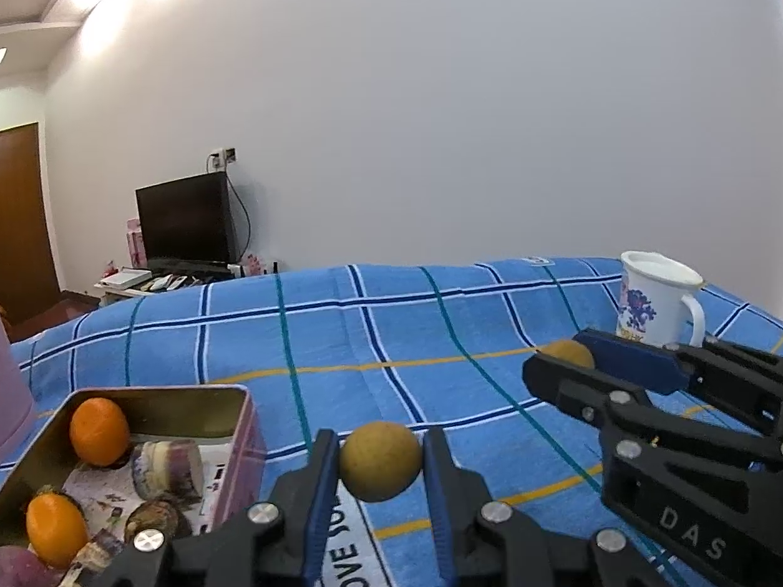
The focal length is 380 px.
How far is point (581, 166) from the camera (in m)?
1.04
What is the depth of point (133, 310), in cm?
33.3
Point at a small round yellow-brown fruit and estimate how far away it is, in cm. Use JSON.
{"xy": [382, 453], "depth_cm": 10.9}
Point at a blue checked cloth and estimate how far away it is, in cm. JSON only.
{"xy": [340, 349], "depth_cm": 33.5}
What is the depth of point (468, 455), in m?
0.23
